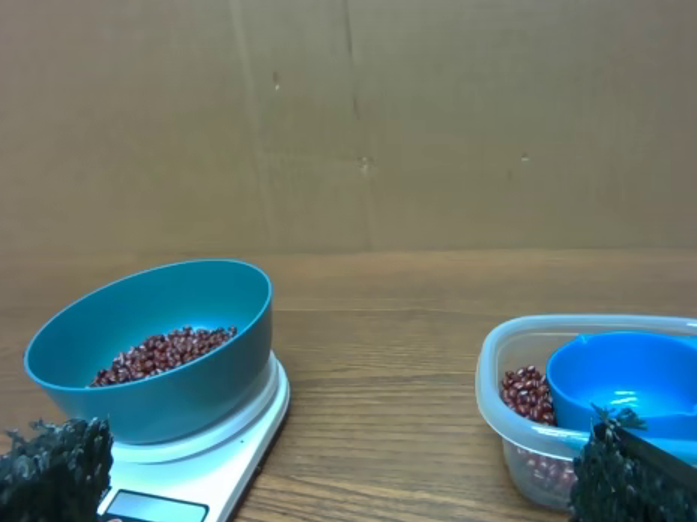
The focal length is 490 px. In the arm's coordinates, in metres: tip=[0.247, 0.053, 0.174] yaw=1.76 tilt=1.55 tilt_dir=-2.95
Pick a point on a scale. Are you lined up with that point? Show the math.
Scale: at (182, 479)
Spot straight below the gripper: below the picture
Offset right in the picture ≈ -0.129 m
Offset up in the picture ≈ 0.147 m
Picture right, in the arm's axes = (cos(yaw), sin(yaw)) = (cos(1.76), sin(1.76)) = (-0.188, 0.982)
Picture up, in the arm's axes = (-sin(yaw), cos(yaw)) = (-0.982, -0.188)
Move = offset right · picture right + offset up · picture up = -0.129 · (-0.188, 0.982) + 0.147 · (-0.982, -0.188) = (-0.120, -0.154) m
Goal = tip + move = (0.247, 0.053) + (-0.120, -0.154) = (0.127, -0.101) m
Distance to move = √((-0.120)² + (-0.154)²) = 0.195 m
Lined up (within 0.02 m)? 0.195 ≥ 0.02, so no
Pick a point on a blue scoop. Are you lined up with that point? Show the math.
Blue scoop: at (648, 372)
Spot straight below the gripper: below the picture
Offset right in the picture ≈ 0.169 m
Offset up in the picture ≈ 0.174 m
Picture right, in the arm's axes = (cos(yaw), sin(yaw)) = (cos(1.76), sin(1.76)) = (-0.188, 0.982)
Picture up, in the arm's axes = (-sin(yaw), cos(yaw)) = (-0.982, -0.188)
Move = offset right · picture right + offset up · picture up = 0.169 · (-0.188, 0.982) + 0.174 · (-0.982, -0.188) = (-0.203, 0.133) m
Goal = tip + move = (0.247, 0.053) + (-0.203, 0.133) = (0.044, 0.186) m
Distance to move = √((-0.203)² + 0.133²) = 0.243 m
Lined up (within 0.02 m)? 0.243 ≥ 0.02, so no
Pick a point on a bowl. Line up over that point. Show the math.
Bowl: at (209, 294)
Spot straight below the gripper: below the picture
Offset right in the picture ≈ -0.140 m
Offset up in the picture ≈ 0.297 m
Picture right, in the arm's axes = (cos(yaw), sin(yaw)) = (cos(1.76), sin(1.76)) = (-0.188, 0.982)
Picture up, in the arm's axes = (-sin(yaw), cos(yaw)) = (-0.982, -0.188)
Move = offset right · picture right + offset up · picture up = -0.140 · (-0.188, 0.982) + 0.297 · (-0.982, -0.188) = (-0.265, -0.193) m
Goal = tip + move = (0.247, 0.053) + (-0.265, -0.193) = (-0.018, -0.140) m
Distance to move = √((-0.265)² + (-0.193)²) = 0.328 m
Lined up before the move (within 0.02 m)? 0.328 ≥ 0.02, so no
